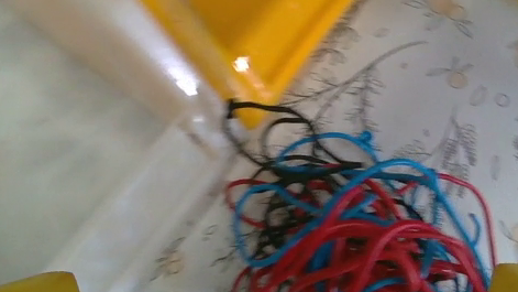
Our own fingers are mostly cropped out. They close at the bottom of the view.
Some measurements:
Q: How long is a straight line from the fingertips to the translucent white plastic bin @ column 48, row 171? Tell me briefly.
A: 13.1 cm, roughly.
